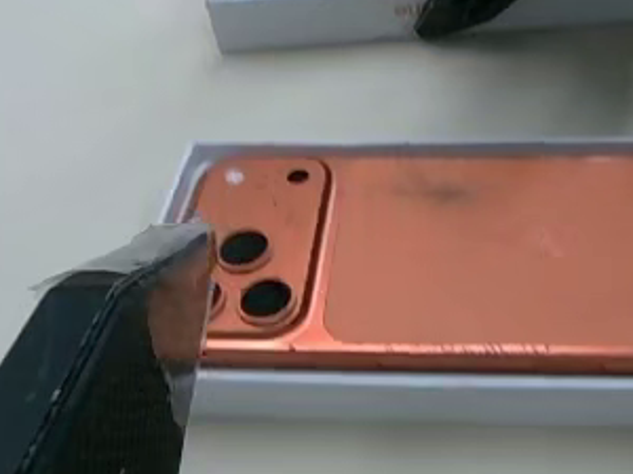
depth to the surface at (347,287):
0.234 m
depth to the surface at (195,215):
0.263 m
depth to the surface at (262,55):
0.349 m
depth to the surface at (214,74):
0.343 m
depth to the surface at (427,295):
0.229 m
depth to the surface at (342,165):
0.268 m
